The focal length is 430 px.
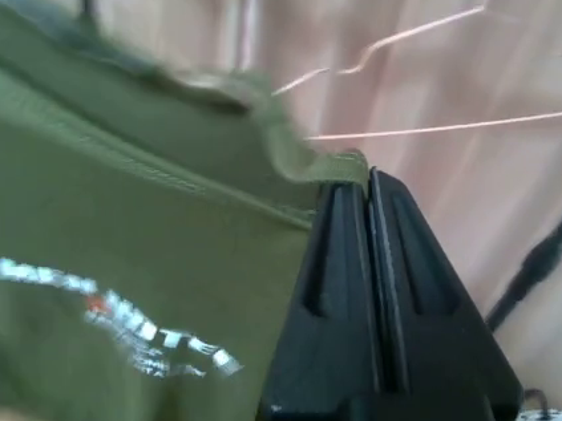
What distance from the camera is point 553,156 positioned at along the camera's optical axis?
59.0cm

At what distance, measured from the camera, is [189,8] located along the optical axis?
722 millimetres

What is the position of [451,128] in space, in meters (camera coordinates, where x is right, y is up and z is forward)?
(0.263, 0.127, 0.645)

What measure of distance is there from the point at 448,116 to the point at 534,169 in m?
0.154

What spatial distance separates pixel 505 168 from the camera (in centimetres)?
64.1

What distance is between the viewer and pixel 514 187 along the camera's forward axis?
2.141 ft

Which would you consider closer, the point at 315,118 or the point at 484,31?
the point at 484,31

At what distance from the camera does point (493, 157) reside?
63.9 centimetres

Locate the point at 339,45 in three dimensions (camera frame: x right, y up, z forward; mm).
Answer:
(89, 249, 647)

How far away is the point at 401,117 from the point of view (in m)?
0.674

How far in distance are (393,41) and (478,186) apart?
0.893 feet

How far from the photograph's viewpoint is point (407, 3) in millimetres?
563

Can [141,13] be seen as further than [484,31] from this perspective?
Yes

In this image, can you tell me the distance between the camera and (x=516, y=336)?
852 mm

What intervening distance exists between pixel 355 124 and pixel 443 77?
16.8cm

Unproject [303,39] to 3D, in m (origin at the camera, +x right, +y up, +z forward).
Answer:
(0.036, 0.264, 0.666)

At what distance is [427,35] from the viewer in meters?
0.576

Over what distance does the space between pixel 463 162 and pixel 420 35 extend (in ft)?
0.705

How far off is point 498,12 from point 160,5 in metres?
0.536

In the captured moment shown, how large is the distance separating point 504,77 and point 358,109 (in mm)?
229
